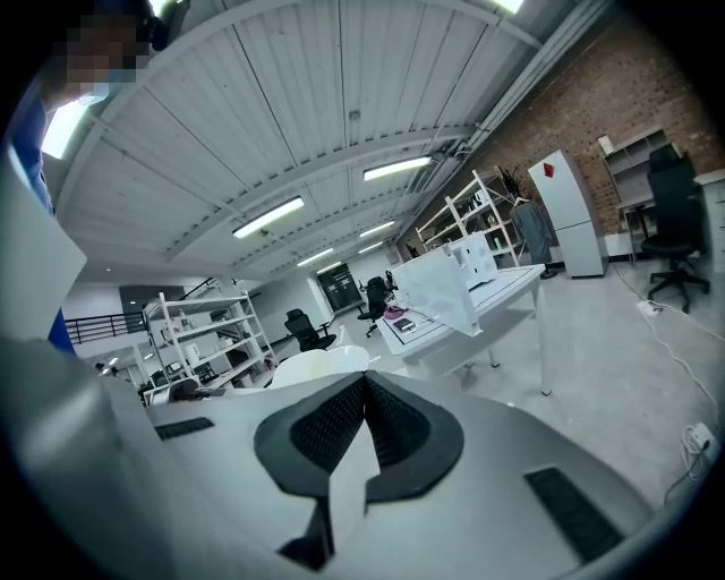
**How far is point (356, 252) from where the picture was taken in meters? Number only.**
4.87

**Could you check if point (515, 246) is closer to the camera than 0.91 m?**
No.

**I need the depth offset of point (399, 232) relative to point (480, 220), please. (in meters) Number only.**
2.03

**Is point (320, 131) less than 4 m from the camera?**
Yes.

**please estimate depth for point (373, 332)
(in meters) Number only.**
3.73

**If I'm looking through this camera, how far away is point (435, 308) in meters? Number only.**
0.55

